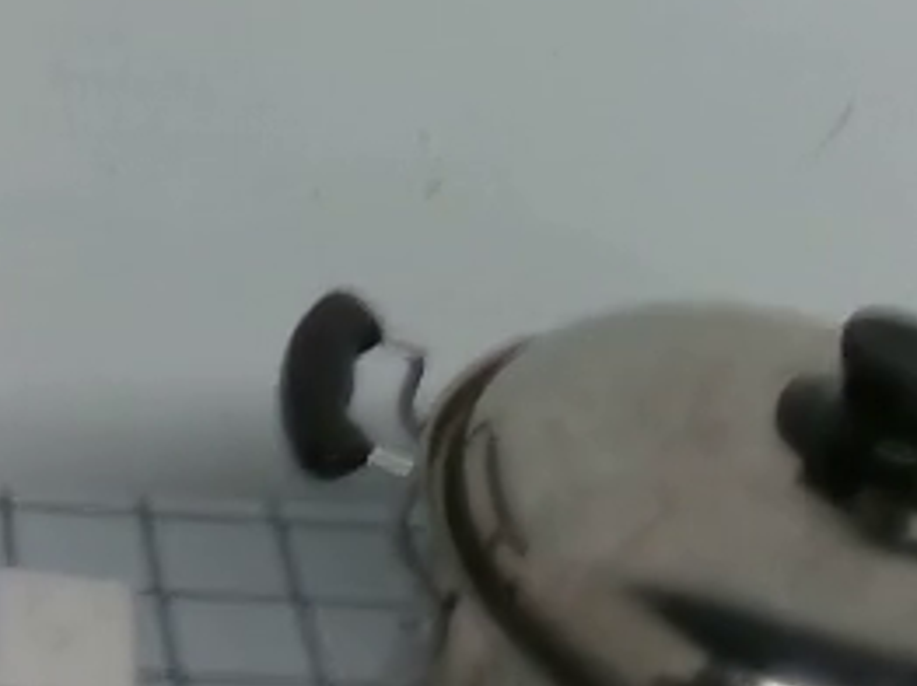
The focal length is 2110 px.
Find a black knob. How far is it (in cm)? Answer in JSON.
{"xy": [873, 439], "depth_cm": 53.2}
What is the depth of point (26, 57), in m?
0.672
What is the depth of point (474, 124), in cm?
72.3
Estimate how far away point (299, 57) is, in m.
0.695
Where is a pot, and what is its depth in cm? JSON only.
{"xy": [701, 533], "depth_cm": 51.6}
